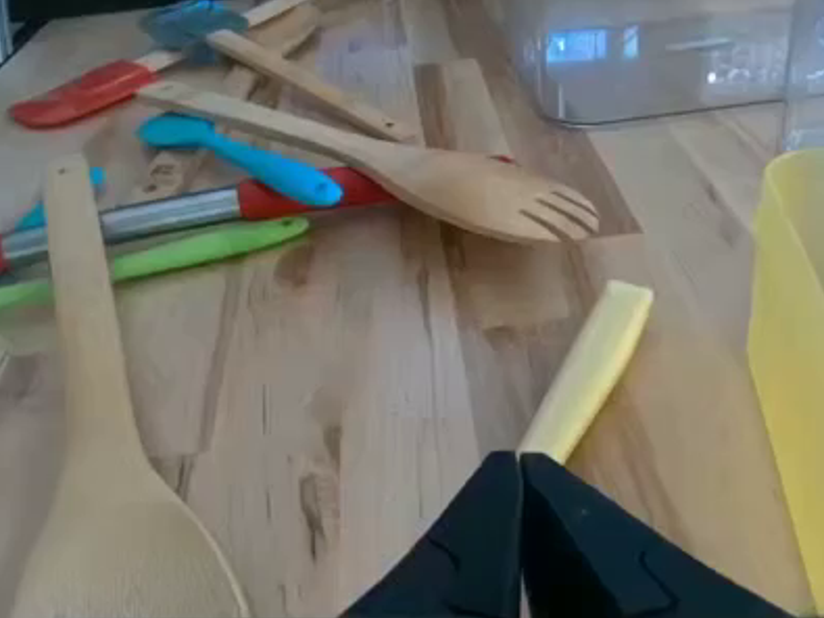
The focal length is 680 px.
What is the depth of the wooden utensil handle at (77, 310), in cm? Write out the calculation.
Physical size ≈ 2.2 cm
Endpoints: (56, 314), (114, 304)
Size in pixels = √((114 - 56)² + (314 - 304)²) = 59 px
Distance = focal length · physical size / size in pixels = 680 · 2.2 / 59 = 25.4 cm
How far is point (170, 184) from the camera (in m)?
0.354
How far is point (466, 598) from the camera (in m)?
0.061
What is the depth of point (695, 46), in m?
0.451
